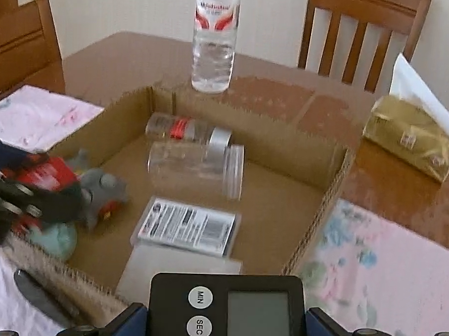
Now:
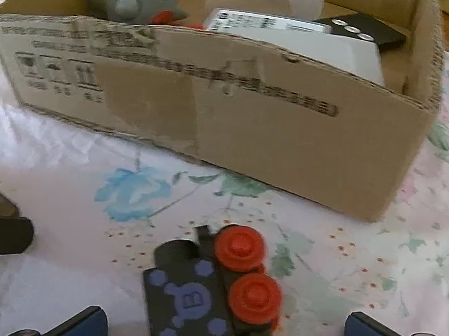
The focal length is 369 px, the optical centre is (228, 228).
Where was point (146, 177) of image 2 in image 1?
out of view
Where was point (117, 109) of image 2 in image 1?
[69, 296]
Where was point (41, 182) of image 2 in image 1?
[22, 331]
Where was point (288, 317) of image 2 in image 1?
out of view
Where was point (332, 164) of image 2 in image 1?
out of view
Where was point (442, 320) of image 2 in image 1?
out of view
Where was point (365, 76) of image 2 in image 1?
hidden
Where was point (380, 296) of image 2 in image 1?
out of view
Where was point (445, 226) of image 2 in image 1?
out of view
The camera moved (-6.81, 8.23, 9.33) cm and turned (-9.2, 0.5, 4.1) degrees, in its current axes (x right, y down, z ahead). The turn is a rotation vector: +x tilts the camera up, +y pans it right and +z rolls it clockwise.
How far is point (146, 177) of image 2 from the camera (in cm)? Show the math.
Same point in image 1: out of view, so can't triangulate
Depth ≈ 19.0 cm
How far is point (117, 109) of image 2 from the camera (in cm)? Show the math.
Same point in image 1: (69, 296)
Lens distortion: too large to triangulate
Depth ≈ 18.1 cm
